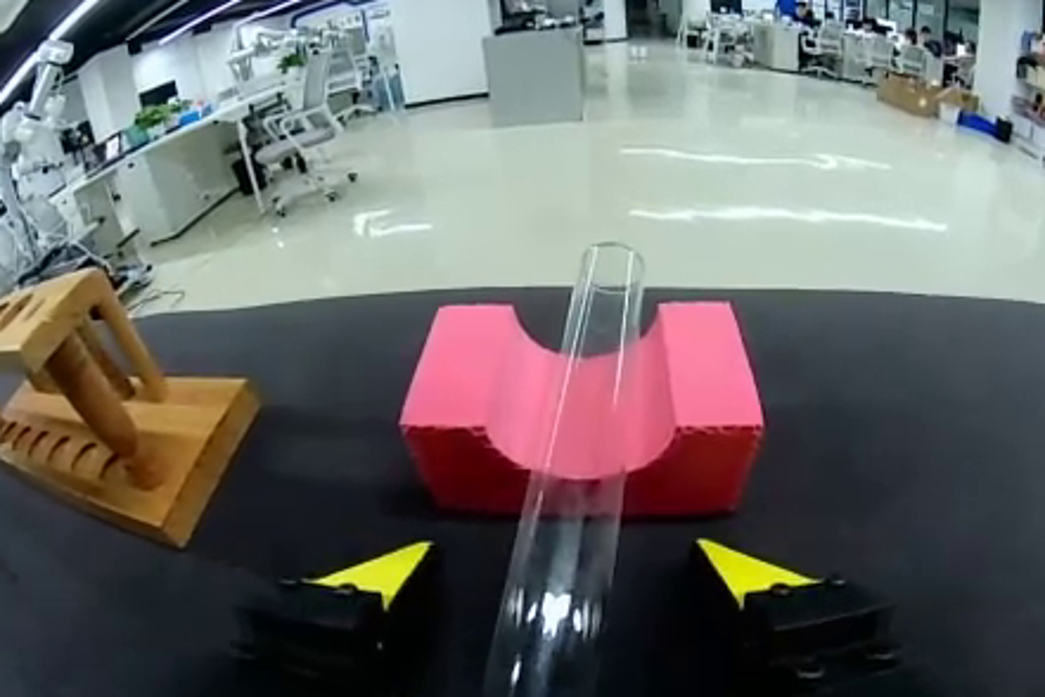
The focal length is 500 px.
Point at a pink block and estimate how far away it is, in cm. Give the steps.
Position in the image: (686, 444)
Edge pixels: (404, 410), (759, 410)
Span in pixels = 759 - 404 = 355 px
Physical span ≈ 7.9 cm
Depth = focal length * physical span / span in pixels = 500 * 7.9 / 355 = 11.1 cm
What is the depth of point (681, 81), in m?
4.220
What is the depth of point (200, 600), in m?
0.103
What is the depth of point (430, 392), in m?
0.112
